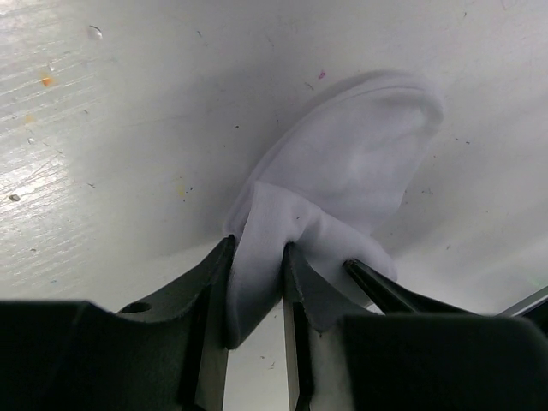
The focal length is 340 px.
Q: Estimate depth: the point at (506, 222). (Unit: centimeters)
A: 24.3 centimeters.
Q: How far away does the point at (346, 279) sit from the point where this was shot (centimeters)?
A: 16.6 centimeters.
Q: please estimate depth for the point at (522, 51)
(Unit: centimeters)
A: 16.7 centimeters.
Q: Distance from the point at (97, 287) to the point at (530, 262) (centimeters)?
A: 33.7 centimeters.
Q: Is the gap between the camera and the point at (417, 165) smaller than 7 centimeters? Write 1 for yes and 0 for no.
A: 0
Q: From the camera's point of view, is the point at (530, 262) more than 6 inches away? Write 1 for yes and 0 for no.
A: 1
